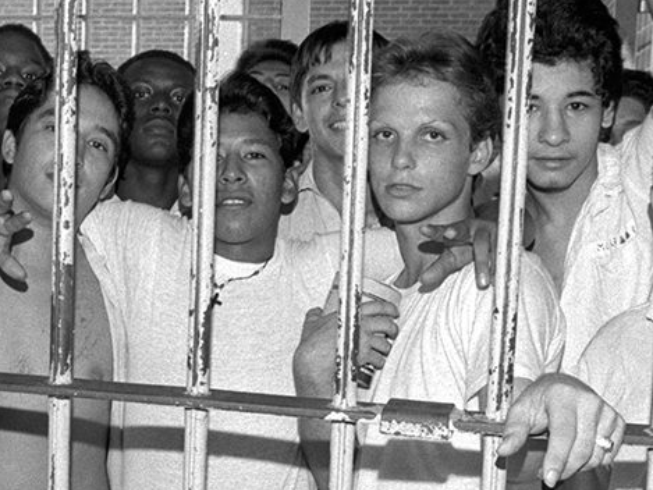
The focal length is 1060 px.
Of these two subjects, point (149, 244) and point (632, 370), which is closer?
point (632, 370)

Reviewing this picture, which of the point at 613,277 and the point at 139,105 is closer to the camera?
the point at 613,277

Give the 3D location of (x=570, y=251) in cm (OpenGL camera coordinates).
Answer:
(43, -1, -194)

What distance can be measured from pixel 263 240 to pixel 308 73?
0.62 meters

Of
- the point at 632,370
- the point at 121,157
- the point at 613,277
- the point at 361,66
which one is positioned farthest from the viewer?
the point at 121,157

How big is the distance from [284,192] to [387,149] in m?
0.67

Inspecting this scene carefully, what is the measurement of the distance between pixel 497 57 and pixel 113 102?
2.39 feet

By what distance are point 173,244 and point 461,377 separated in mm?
661

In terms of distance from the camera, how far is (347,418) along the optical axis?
1.11m

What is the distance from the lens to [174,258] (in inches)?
74.7

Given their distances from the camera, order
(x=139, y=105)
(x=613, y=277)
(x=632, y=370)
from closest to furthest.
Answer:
(x=632, y=370), (x=613, y=277), (x=139, y=105)

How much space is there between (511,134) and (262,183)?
1080 millimetres

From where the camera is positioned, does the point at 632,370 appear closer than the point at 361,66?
No

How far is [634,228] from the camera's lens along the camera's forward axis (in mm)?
1924

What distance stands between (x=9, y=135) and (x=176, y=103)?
1.08 meters

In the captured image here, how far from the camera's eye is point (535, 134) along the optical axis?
6.26 ft

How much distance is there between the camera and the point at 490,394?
1.09 m

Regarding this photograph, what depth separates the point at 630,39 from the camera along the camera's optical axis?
618 centimetres

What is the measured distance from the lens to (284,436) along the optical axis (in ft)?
5.91

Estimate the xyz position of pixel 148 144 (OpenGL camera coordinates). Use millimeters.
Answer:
(-507, 288, -2988)

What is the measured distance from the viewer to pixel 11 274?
1.57 metres

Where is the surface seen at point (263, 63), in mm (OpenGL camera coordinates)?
(-207, 602, -3503)

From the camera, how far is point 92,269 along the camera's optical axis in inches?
74.9
